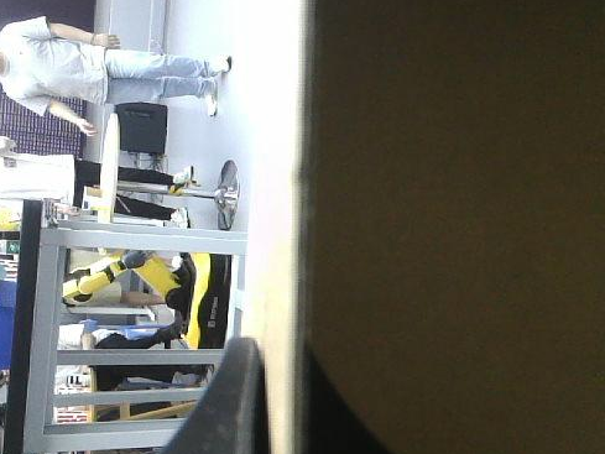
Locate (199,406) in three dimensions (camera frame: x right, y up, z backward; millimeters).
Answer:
(-15, -26, -89)

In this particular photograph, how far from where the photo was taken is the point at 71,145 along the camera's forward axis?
5.405 metres

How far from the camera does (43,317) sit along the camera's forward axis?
1870 mm

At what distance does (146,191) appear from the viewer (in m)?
4.609

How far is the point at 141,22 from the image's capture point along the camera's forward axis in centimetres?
562.2

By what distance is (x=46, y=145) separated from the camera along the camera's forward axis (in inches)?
209.40

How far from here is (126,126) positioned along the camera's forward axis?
502.3cm

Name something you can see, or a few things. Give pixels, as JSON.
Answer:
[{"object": "board", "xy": [467, 252]}]

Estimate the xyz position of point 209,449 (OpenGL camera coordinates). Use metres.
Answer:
(-0.012, -0.029, -0.078)

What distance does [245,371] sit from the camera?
0.100 m

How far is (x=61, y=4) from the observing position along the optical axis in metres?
5.313
